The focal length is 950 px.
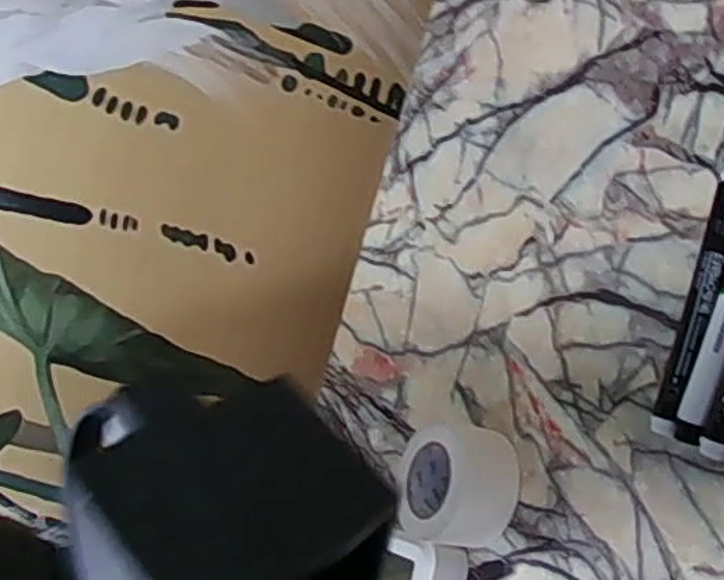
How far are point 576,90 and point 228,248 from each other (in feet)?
1.115

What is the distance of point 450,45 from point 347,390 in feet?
0.859

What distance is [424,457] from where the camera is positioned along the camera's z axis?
500 mm

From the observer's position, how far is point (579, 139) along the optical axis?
0.507 meters

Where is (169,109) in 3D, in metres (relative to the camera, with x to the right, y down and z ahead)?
(-0.153, -0.139, 0.726)

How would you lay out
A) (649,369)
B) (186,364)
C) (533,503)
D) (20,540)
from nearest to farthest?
(20,540) → (649,369) → (533,503) → (186,364)

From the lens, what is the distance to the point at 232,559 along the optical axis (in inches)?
4.84

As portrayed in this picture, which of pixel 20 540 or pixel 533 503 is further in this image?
pixel 533 503

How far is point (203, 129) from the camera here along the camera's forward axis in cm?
73.9

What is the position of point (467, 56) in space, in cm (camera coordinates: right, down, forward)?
(7.3, -16.3, 64.6)

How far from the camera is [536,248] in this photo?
520 millimetres

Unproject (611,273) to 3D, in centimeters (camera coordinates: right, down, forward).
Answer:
(12.3, -0.7, 45.8)

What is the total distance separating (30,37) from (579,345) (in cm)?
47.4

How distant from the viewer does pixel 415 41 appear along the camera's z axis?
80.3 cm

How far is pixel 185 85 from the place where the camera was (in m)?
0.728

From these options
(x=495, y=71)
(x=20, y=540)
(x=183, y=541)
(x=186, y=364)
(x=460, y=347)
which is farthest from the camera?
(x=186, y=364)

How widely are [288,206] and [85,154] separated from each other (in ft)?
0.566

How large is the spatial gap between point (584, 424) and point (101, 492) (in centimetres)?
35.2

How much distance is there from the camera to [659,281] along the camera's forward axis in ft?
1.393

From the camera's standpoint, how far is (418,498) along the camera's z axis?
498 millimetres

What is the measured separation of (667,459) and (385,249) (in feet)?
1.088

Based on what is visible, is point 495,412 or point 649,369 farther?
point 495,412
